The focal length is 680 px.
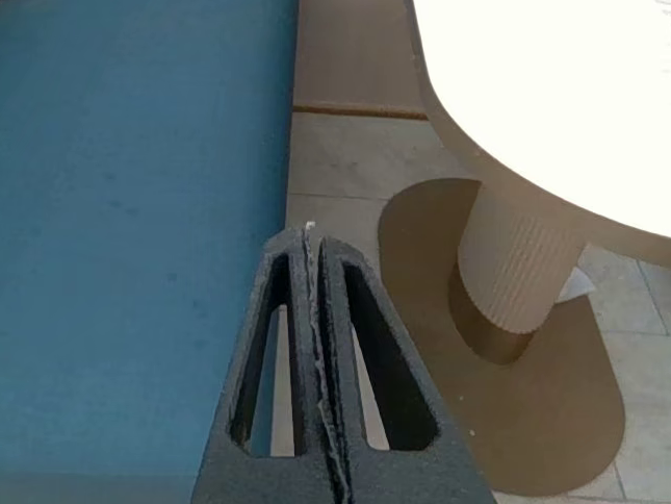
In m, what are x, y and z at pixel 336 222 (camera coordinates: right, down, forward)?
(-0.001, -0.063, 1.447)

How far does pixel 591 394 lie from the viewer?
1197 millimetres

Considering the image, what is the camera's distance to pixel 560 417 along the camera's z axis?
115.7 cm

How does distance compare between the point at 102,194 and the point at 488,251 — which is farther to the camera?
the point at 488,251

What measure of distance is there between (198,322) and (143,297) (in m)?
0.07

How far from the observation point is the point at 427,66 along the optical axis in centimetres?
46.4

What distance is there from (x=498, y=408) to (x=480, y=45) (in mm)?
795

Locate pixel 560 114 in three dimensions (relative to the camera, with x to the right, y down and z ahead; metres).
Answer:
(0.139, -0.086, 0.446)

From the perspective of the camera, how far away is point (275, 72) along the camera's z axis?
1017mm

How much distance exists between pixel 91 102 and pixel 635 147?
2.373 ft

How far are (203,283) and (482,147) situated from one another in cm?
38.8

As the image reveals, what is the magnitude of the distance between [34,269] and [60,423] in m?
0.20

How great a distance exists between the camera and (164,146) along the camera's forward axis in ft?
2.82

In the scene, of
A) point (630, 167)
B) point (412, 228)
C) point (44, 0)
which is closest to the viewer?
point (630, 167)

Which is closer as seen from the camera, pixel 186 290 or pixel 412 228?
pixel 186 290

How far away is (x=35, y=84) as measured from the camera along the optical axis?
3.061 feet

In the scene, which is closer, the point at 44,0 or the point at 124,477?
the point at 124,477

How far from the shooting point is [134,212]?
775 millimetres

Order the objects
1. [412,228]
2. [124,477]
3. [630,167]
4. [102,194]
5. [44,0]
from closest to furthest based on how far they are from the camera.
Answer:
1. [630,167]
2. [124,477]
3. [102,194]
4. [44,0]
5. [412,228]

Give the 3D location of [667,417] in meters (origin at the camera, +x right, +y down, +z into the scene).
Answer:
(0.543, 0.274, 1.177)

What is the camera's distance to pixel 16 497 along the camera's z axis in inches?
23.44

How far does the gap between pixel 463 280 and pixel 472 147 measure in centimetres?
82.4

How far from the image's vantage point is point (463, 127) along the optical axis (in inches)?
16.58
